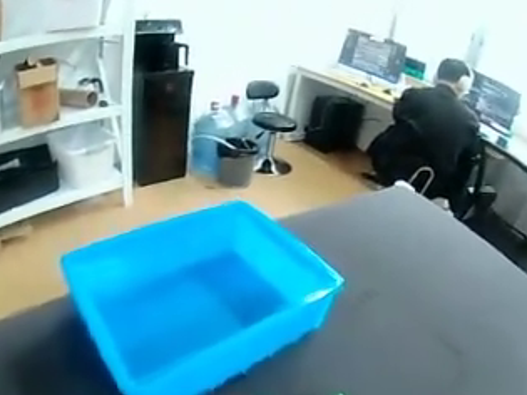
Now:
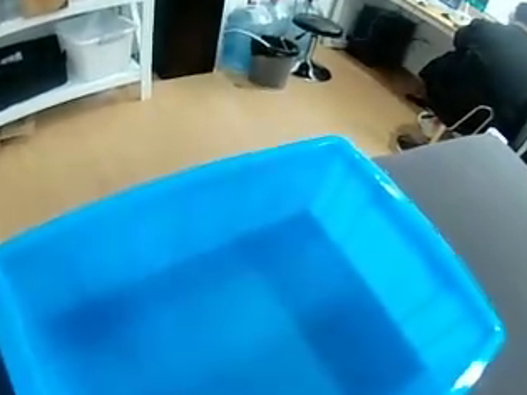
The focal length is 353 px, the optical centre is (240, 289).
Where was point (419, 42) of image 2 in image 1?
[369, 121]
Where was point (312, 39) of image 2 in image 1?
[270, 136]
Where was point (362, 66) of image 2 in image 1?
[319, 154]
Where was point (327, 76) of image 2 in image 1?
[287, 169]
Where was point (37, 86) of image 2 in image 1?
[33, 191]
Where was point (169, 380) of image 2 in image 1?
[151, 332]
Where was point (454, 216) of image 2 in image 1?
[346, 246]
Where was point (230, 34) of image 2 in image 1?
[197, 140]
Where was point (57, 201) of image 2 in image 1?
[57, 293]
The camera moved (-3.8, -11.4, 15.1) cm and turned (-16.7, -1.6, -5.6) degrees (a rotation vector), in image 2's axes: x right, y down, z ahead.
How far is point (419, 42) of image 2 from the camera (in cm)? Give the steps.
Match in image 1: (369, 121)
Lens distortion: too large to triangulate
Depth by eye ≈ 200.8 cm
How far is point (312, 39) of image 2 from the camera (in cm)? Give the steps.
Match in image 1: (270, 136)
Lens distortion: too large to triangulate
Depth by eye ≈ 168.6 cm
